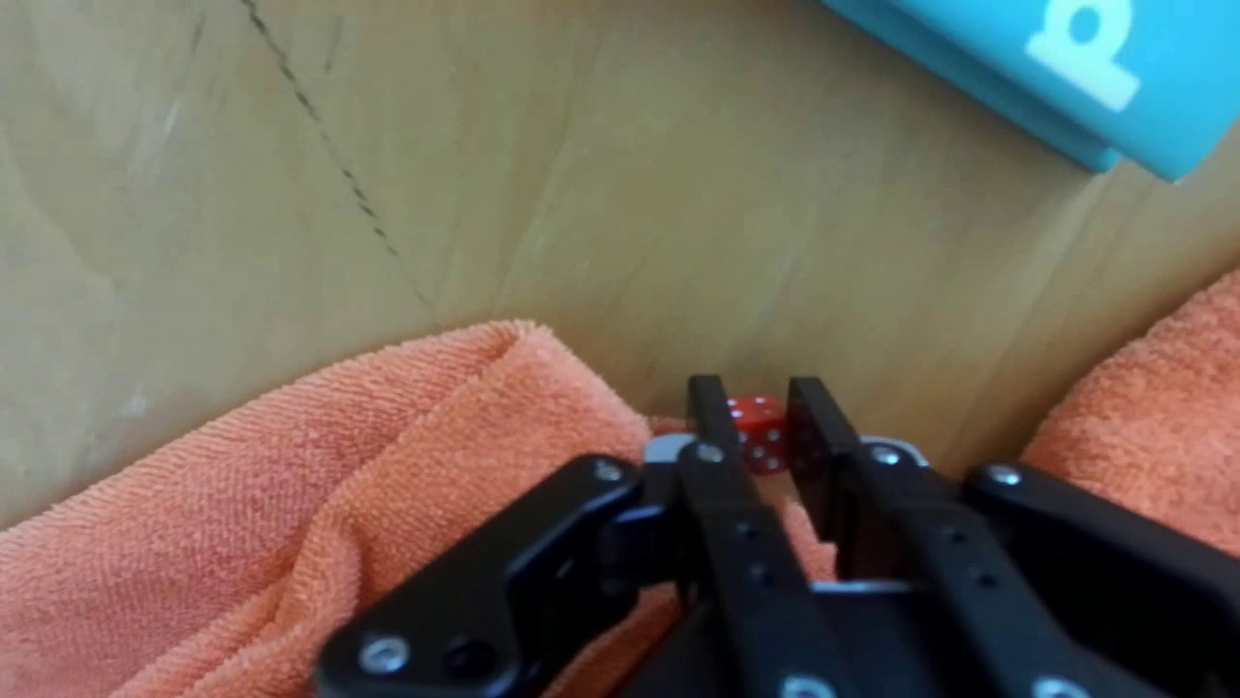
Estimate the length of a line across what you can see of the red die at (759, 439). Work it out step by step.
Actual size: about 1.9 cm
Edge pixels: (754, 396), (764, 474)
Apparent size = sqrt((764 - 754)^2 + (474 - 396)^2) = 79 px
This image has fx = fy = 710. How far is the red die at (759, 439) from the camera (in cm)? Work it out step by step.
Depth = focal length * actual size / apparent size = 710 * 1.9 / 79 = 17.1 cm
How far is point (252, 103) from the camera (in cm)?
15.2
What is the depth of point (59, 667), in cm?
16.8
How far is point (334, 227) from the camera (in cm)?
16.1
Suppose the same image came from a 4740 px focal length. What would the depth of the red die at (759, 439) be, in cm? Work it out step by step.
Depth = focal length * actual size / apparent size = 4740 * 1.9 / 79 = 114.0 cm
